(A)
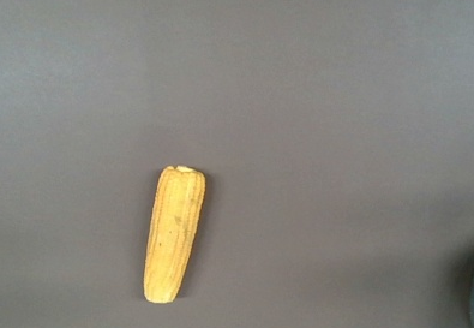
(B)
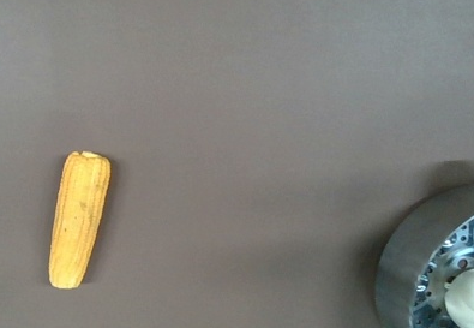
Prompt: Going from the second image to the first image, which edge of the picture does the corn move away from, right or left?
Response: left

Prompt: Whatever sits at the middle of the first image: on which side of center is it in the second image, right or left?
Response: left

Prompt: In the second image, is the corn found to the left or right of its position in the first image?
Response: left

